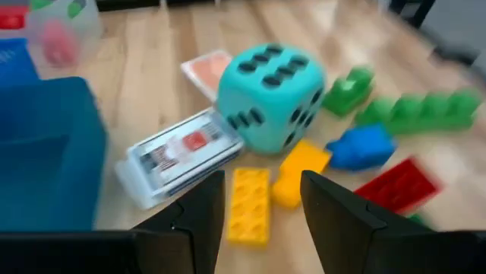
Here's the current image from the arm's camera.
Please check if the fingers are aligned to the yellow brick located at (249, 205) within 1.8in. (yes/no)
Answer:
No
The distance from the gripper fingertips to the cyan dotted die located at (270, 96) is what (inches)? No need to be exact.
Answer:
4
Work out how far the gripper fingertips are from the card box located at (186, 152). Use inches. No need to be exact.
Answer:
6
